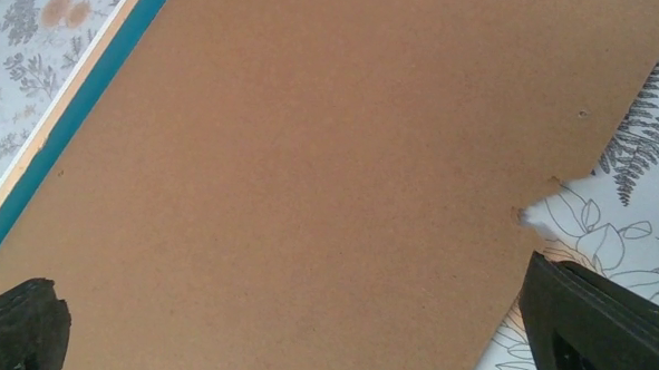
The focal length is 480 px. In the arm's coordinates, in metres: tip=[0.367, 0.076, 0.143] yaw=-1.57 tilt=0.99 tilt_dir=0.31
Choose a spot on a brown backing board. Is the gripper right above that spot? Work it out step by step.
Brown backing board: at (385, 69)
Where the gripper would land: (427, 344)
Gap right in the picture ~ -0.004 m
Gap up in the picture ~ 0.135 m
Picture right, in the arm's axes = (cos(yaw), sin(yaw)) = (cos(-1.57), sin(-1.57)) = (0.001, -1.000)
Picture up, in the arm's axes = (-sin(yaw), cos(yaw)) = (1.000, 0.001)
Move = gap right * picture right + gap up * picture up = -0.004 * (0.001, -1.000) + 0.135 * (1.000, 0.001) = (0.135, 0.004) m
Goal = tip + move = (0.367, 0.076) + (0.135, 0.004) = (0.502, 0.080) m
Length of the move = sqrt(0.135**2 + 0.004**2) = 0.135 m
Lined up (within 0.02 m)? 0.135 >= 0.02, so no
